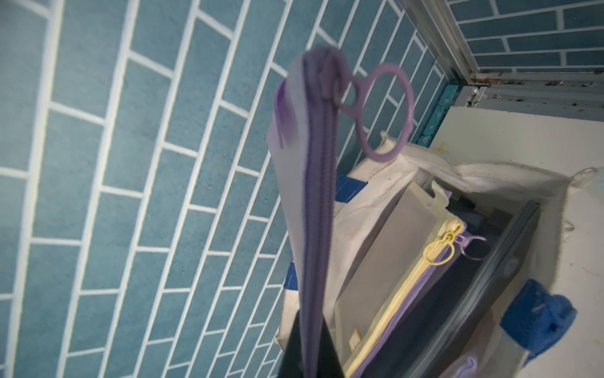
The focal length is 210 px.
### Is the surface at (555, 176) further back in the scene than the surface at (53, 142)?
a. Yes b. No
b

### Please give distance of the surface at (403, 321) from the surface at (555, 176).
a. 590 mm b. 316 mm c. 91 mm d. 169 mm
d

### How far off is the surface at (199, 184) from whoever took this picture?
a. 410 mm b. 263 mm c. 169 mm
b

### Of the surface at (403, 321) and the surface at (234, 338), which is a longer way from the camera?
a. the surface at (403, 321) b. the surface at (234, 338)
b

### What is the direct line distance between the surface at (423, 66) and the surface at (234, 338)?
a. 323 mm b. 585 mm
b

